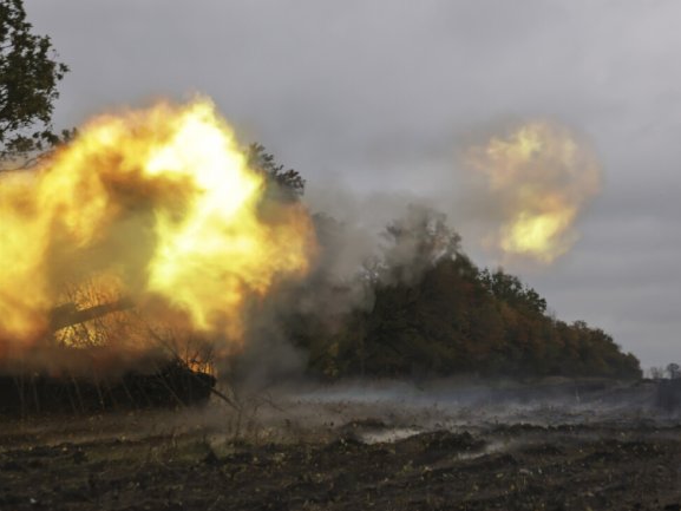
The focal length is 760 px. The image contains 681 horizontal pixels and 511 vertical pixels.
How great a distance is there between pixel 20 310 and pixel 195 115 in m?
8.67

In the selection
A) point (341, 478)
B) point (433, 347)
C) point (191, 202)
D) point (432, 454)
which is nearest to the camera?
point (341, 478)

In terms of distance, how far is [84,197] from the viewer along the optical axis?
2325cm

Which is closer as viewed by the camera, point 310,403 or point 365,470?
point 365,470

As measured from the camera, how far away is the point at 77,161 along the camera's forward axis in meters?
23.6

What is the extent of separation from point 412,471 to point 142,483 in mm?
5504

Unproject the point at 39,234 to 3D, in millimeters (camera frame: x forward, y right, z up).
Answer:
(23620, -9341, 659)

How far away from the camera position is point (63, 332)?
2529 centimetres

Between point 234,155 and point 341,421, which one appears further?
point 341,421

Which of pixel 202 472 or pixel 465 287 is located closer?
pixel 202 472

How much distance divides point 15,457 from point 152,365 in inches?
367

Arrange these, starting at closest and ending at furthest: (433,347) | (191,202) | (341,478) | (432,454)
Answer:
(341,478) → (432,454) → (191,202) → (433,347)

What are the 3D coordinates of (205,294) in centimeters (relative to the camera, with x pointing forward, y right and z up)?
(2284, -404, -117)

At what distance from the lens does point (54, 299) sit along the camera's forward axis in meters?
24.7

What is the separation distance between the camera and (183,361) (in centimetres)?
2486

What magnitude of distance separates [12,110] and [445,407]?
80.0ft

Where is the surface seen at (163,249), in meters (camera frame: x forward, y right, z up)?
(22.50, -5.23, 0.17)

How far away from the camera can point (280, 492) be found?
13.1 meters

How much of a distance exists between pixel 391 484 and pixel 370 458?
9.62 ft

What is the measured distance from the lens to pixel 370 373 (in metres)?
53.0

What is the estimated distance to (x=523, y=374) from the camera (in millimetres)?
79136

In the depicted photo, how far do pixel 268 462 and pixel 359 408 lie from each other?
48.8 feet

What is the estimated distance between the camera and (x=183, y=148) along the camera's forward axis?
22123 mm
